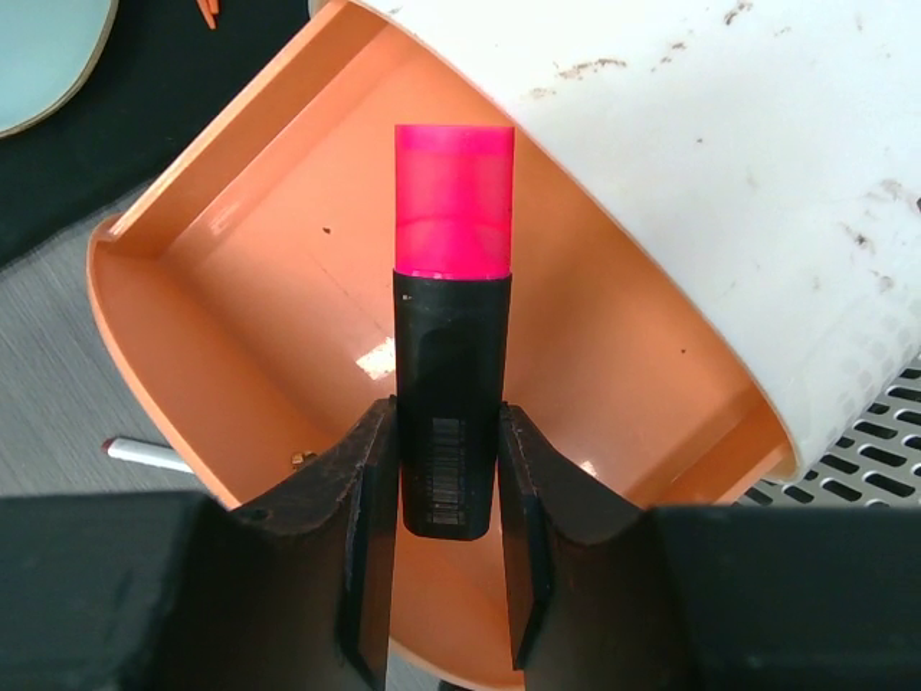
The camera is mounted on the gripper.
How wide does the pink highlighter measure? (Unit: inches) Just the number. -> 1.0
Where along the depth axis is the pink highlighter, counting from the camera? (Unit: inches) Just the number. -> 4.7
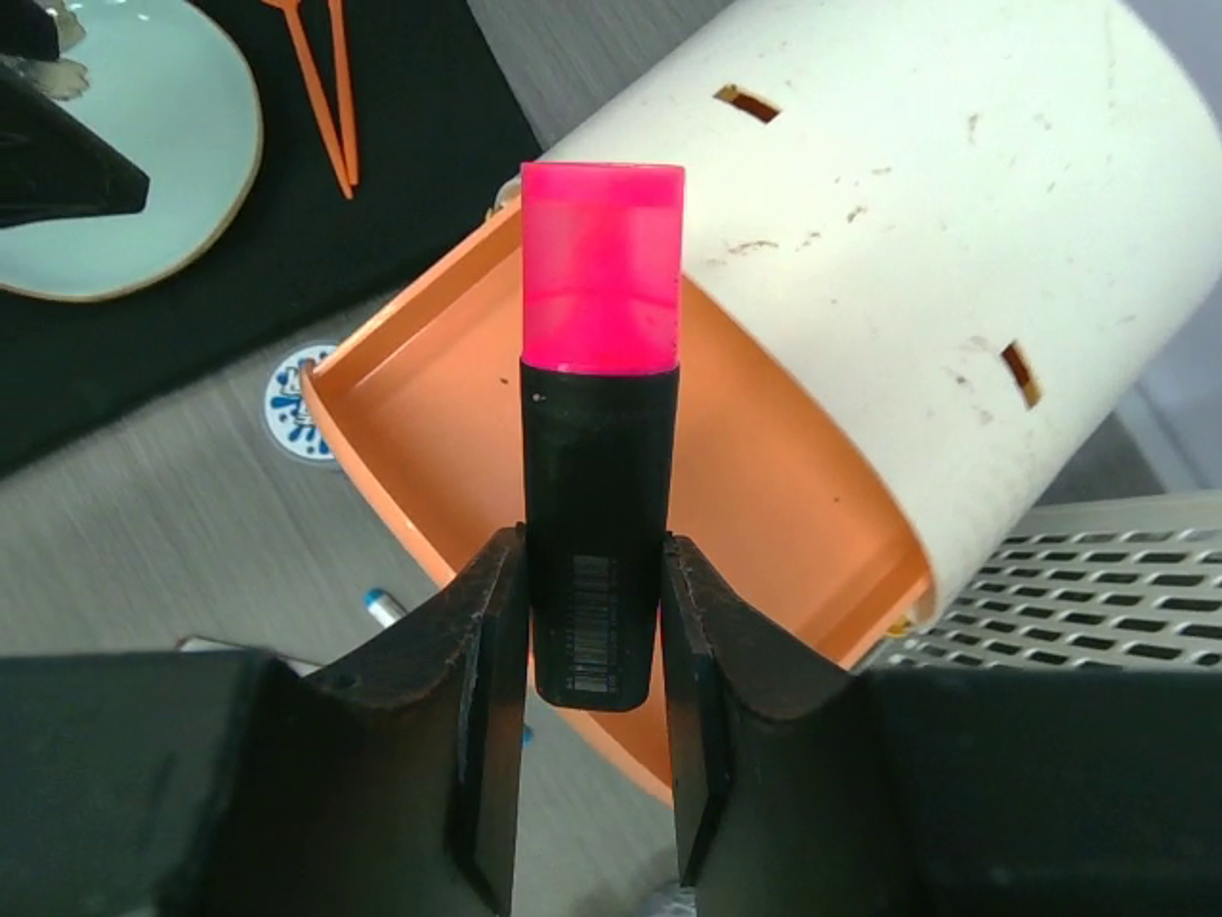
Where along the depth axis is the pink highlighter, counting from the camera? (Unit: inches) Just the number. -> 4.4
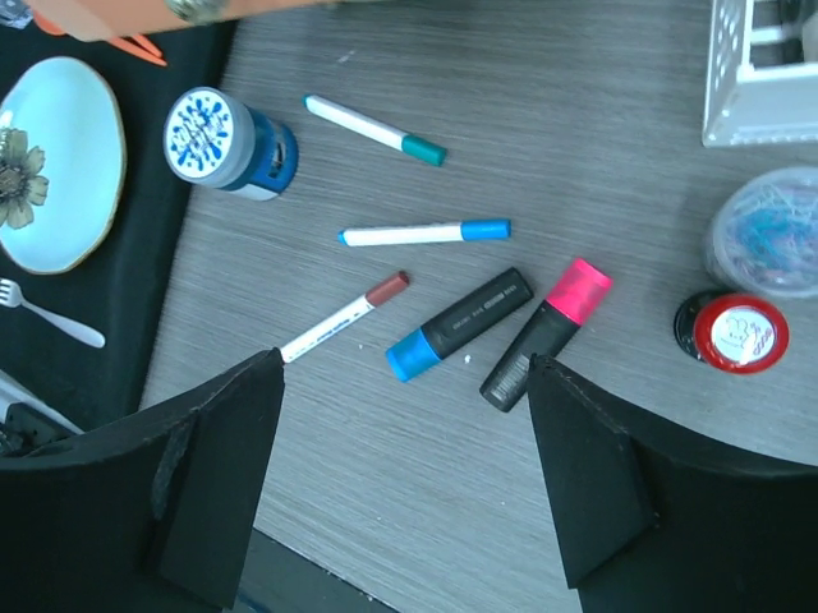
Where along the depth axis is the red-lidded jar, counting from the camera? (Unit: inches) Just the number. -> 8.3
